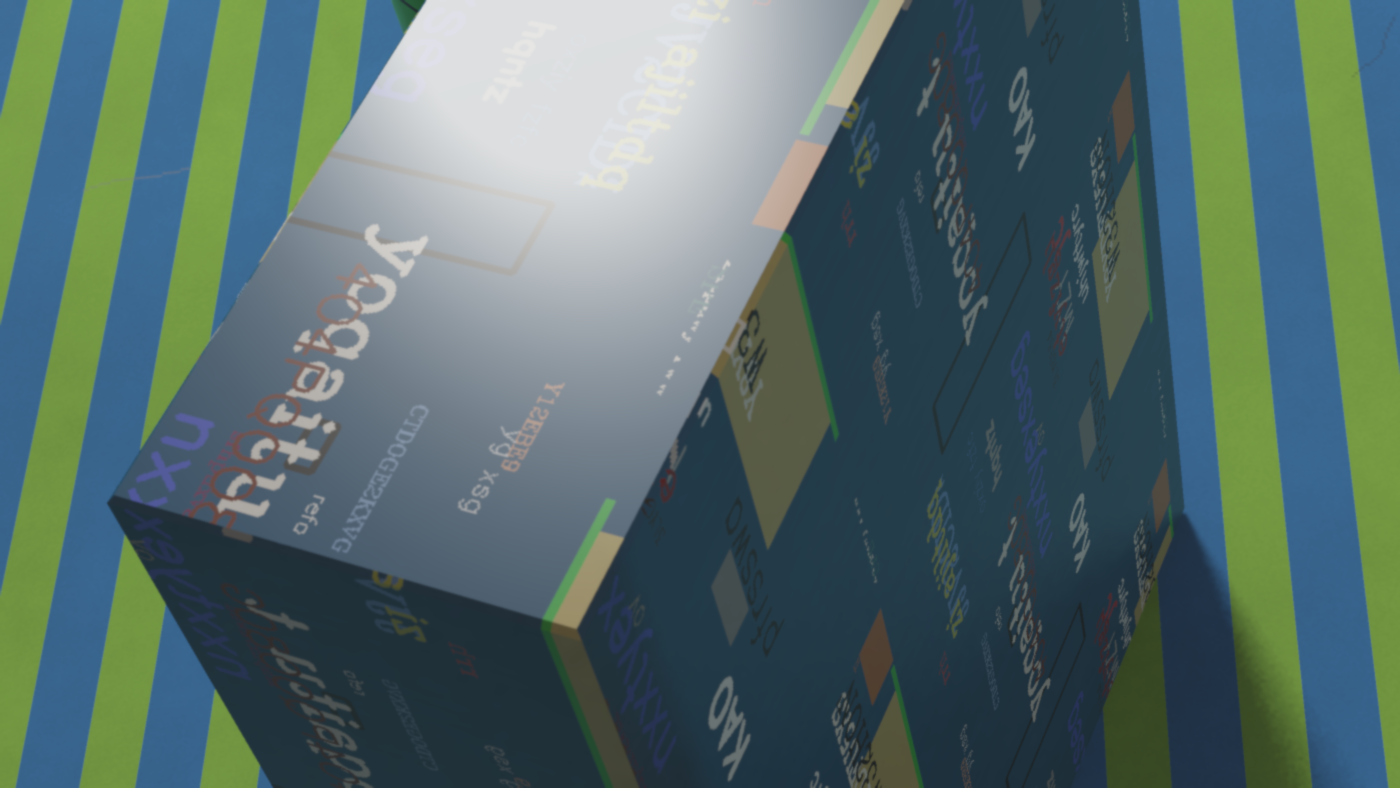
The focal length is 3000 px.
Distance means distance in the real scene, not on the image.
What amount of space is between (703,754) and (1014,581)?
0.380 feet

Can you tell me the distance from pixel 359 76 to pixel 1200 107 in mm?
182

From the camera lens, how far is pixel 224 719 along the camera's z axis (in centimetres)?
55.9

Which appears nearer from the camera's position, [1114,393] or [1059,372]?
[1059,372]

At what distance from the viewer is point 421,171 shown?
353mm

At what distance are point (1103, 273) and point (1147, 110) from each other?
0.026 meters

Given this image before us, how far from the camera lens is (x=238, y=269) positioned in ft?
2.056

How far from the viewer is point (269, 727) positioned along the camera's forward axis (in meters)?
0.366

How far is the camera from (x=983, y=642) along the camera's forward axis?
1.467 feet

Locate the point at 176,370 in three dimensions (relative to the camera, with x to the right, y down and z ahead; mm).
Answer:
(-107, -5, 613)

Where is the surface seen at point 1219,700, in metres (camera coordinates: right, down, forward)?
(0.091, 0.053, 0.524)

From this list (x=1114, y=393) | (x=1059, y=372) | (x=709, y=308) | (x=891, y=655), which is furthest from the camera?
(x=1114, y=393)

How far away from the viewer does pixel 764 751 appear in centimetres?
36.9

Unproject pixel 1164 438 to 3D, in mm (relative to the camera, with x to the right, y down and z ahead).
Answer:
(81, 8, 522)

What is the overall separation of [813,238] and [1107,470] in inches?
6.26

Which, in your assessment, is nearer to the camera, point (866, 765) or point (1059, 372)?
point (866, 765)

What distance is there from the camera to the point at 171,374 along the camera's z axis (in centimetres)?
61.3

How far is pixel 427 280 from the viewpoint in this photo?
0.343 m

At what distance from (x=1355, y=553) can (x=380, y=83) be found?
0.796 feet

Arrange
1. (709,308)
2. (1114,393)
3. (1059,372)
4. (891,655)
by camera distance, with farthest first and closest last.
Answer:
(1114,393) > (1059,372) > (891,655) > (709,308)

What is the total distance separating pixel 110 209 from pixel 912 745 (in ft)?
0.928

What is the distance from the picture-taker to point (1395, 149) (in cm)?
59.1

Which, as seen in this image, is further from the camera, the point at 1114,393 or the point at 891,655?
the point at 1114,393
